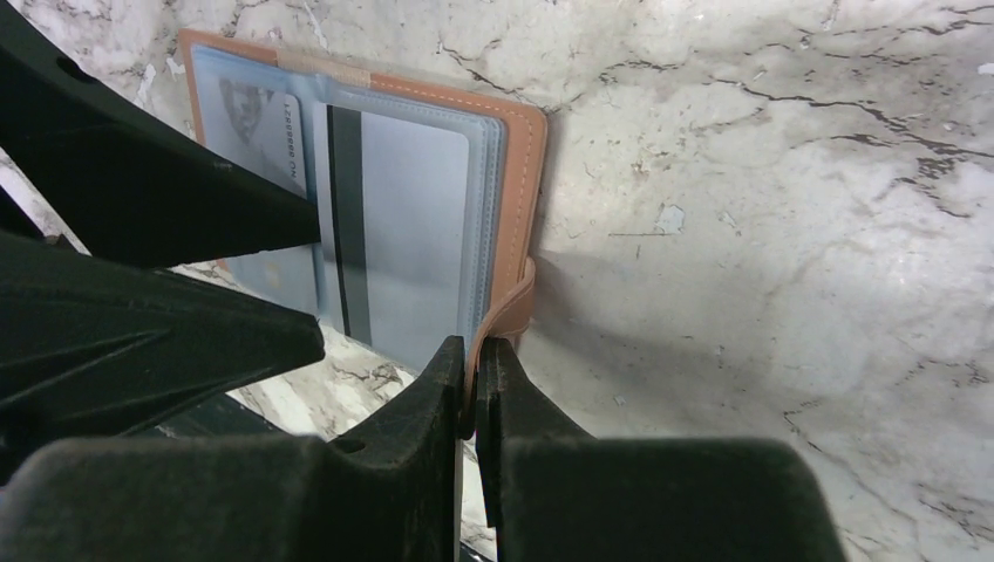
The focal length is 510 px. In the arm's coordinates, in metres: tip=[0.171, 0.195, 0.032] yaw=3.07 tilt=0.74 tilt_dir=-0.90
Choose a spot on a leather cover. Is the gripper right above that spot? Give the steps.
Leather cover: at (512, 287)
Going straight down, the gripper lands at: (513, 321)
Offset right in the image ≈ 0.008 m
Offset up in the image ≈ 0.018 m
Image right, in the arm's axes = (cos(yaw), sin(yaw)) = (cos(3.07), sin(3.07)) = (-0.997, 0.072)
Image up, in the arm's axes = (-sin(yaw), cos(yaw)) = (-0.072, -0.997)
Move = offset right × image right + offset up × image up = 0.008 × (-0.997, 0.072) + 0.018 × (-0.072, -0.997) = (-0.009, -0.017) m
New position = tip + move = (0.171, 0.195) + (-0.009, -0.017) = (0.162, 0.178) m
Distance to move = √((-0.009)² + (-0.017)²) = 0.019 m
Lined up (within 0.02 m)? 0.019 < 0.02, so yes
